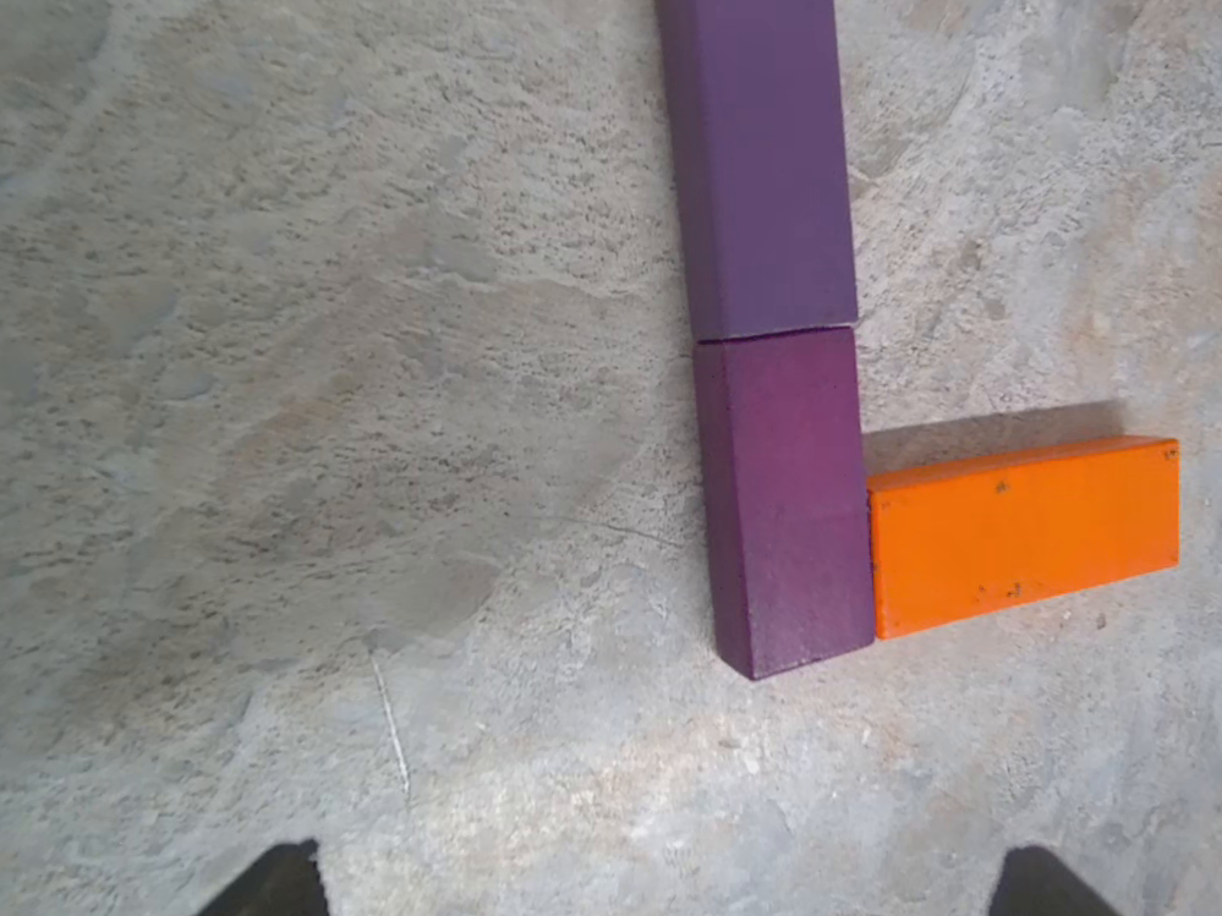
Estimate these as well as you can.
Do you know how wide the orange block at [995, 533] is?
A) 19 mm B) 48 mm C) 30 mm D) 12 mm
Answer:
C
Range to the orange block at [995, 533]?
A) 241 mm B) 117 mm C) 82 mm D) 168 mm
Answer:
D
